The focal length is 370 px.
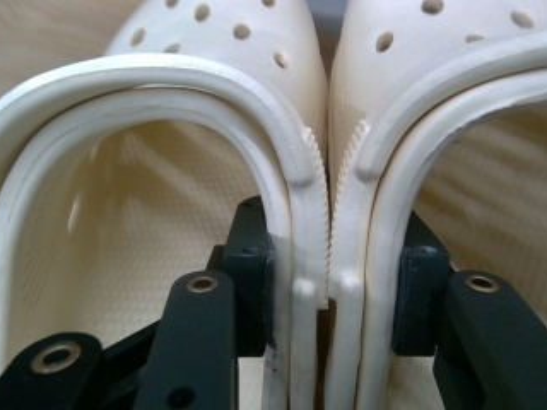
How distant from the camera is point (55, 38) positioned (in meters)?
0.310

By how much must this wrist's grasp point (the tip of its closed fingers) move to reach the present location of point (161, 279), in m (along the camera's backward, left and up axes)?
(-0.078, 0.070, -0.029)

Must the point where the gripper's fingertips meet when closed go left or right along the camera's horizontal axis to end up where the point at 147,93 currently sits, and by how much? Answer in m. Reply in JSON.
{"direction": "left", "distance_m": 0.040}

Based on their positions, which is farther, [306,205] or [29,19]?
[29,19]

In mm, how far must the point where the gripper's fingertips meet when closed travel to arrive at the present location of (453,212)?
85

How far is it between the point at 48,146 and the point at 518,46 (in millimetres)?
100

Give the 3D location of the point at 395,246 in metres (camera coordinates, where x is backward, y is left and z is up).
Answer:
(-0.076, -0.025, -0.009)

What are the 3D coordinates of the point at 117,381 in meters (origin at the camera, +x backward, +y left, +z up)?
(-0.062, 0.026, -0.029)

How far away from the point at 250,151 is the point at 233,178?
0.406ft

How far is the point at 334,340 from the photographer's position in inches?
3.21

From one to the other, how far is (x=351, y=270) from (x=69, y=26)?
1.107ft

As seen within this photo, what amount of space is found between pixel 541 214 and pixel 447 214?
39mm

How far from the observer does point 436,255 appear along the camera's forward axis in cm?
7.2

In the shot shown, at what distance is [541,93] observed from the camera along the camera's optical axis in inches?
2.55

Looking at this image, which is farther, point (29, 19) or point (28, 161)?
point (29, 19)

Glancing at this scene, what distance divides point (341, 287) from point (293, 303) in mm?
11

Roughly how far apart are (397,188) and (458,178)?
0.364ft

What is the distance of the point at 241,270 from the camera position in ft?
0.249

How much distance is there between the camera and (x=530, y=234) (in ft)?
0.500

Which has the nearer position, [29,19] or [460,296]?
[460,296]

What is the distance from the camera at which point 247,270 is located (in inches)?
2.98

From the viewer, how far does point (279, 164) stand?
3.25 inches

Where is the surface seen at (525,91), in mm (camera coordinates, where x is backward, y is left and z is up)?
(-65, -46, 21)

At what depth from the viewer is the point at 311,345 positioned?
83 millimetres

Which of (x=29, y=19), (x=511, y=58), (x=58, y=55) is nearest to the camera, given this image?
(x=511, y=58)

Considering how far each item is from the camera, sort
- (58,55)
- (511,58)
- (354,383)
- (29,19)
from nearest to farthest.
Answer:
(511,58) < (354,383) < (58,55) < (29,19)

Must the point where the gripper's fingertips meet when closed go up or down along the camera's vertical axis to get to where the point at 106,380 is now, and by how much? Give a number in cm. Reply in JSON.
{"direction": "down", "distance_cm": 2.0}
